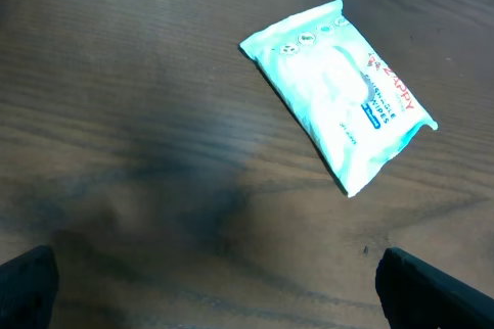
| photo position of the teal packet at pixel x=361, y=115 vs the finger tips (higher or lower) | Higher. |
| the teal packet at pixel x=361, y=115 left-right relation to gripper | Right. |
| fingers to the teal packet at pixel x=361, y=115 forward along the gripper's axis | 12.1 centimetres. |
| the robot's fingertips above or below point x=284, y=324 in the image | Above. |
